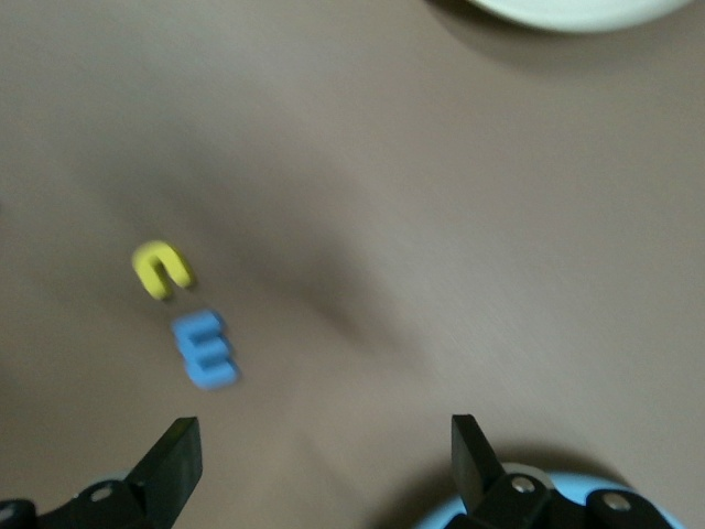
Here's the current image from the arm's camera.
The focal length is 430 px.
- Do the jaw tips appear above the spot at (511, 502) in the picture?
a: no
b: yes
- b
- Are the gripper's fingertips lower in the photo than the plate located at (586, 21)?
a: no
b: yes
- b
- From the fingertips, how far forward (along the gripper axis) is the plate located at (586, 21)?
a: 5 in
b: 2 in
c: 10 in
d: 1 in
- b
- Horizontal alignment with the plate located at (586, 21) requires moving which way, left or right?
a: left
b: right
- b
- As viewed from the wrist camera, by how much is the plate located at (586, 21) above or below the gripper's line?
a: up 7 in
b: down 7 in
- a
